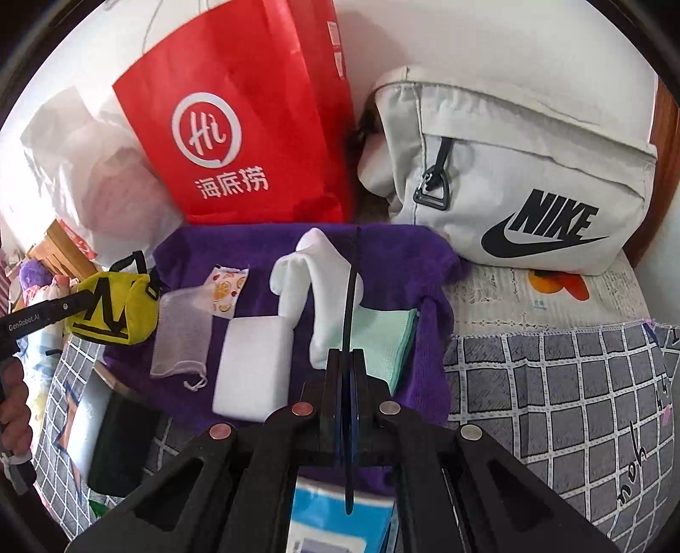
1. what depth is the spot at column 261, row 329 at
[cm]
19.2 centimetres
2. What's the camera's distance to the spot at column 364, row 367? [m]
0.102 metres
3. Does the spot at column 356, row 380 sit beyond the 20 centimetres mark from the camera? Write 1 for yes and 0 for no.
0
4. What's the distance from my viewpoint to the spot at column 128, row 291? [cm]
16.5 centimetres
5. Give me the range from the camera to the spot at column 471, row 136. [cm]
15.8 centimetres
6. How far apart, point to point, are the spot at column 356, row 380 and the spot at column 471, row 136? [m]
0.188 metres
